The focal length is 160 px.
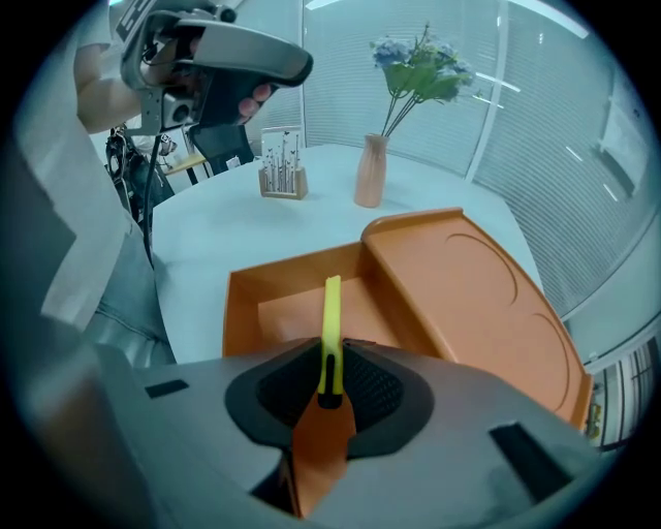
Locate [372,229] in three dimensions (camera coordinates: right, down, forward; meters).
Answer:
(0.035, -0.028, 0.129)

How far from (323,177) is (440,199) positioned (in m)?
0.336

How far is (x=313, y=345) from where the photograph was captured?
0.099 metres

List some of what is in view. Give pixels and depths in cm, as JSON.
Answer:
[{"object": "utility knife", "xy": [332, 311], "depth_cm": 13.5}]

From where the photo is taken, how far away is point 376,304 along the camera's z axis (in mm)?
159

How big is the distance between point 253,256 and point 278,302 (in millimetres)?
90

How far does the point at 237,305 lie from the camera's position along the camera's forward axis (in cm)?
11.2

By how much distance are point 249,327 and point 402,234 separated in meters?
0.160

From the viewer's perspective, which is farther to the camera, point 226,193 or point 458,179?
point 458,179

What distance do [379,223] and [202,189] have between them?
1.993 feet

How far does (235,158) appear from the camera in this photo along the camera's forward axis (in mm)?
742

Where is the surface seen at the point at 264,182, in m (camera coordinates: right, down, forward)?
(-0.152, -0.185, 0.320)

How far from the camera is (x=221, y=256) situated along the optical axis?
0.210 meters

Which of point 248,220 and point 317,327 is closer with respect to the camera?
point 317,327

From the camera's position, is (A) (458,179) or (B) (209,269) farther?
(A) (458,179)

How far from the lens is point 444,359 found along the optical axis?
6.7 cm

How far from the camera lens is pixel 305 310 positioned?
0.512 feet

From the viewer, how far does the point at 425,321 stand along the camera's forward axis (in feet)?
0.267
